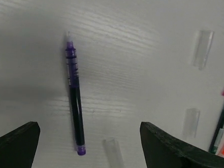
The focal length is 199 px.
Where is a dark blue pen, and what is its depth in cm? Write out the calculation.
Position in the image: (74, 101)
Edge pixels: (68, 32), (80, 155)
Apparent size = sqrt((80 - 68)^2 + (155 - 32)^2) = 124 px
True size ≈ 12.2 cm
Distance from the camera = focal length * true size / apparent size = 199 * 12.2 / 124 = 19.6 cm
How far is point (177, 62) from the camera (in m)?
0.219
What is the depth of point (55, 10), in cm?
15.6
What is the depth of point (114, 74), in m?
0.196
